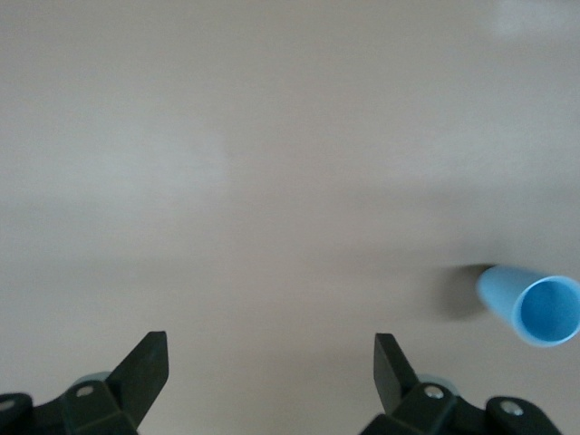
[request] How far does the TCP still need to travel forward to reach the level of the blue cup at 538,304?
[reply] ~0.272 meters
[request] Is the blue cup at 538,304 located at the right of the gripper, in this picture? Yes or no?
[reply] Yes
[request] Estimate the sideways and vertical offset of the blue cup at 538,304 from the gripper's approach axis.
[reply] 0.321 meters right, then 0.066 meters down
